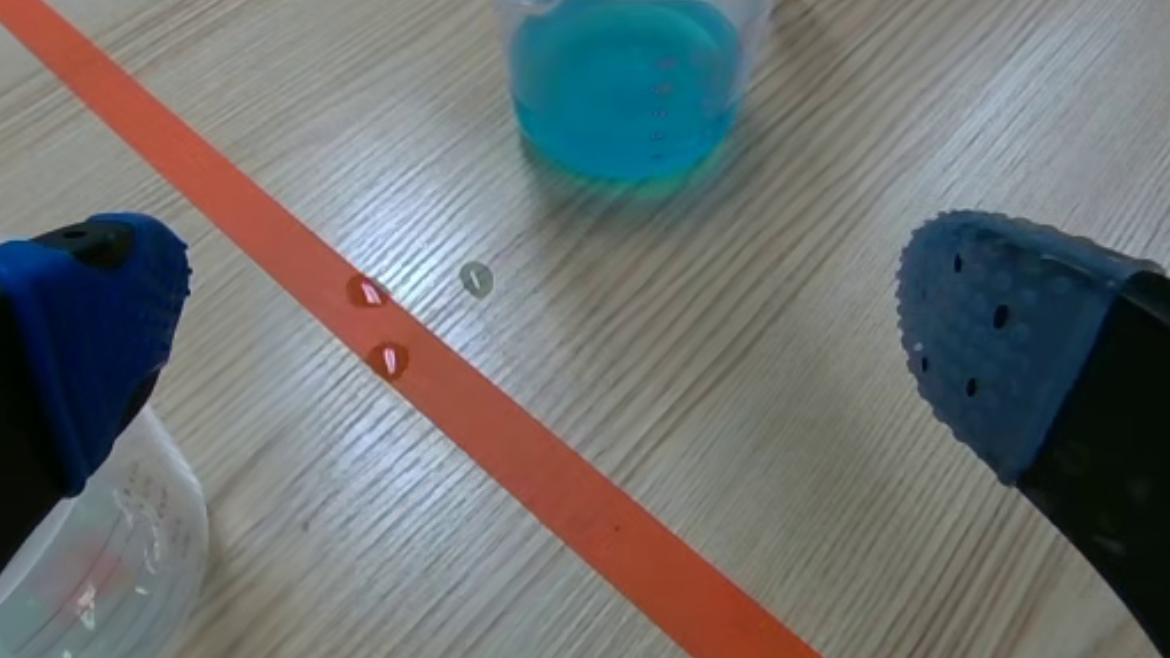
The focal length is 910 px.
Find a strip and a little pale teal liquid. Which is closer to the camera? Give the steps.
Strip: pixel (687, 597), depth ≈ 21.2 cm
Little pale teal liquid: pixel (620, 79), depth ≈ 25.1 cm
Compare the depths: 21.2 < 25.1
Closer to the camera: strip
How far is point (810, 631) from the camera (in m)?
0.205
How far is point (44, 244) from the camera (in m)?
0.093
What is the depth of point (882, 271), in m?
0.263
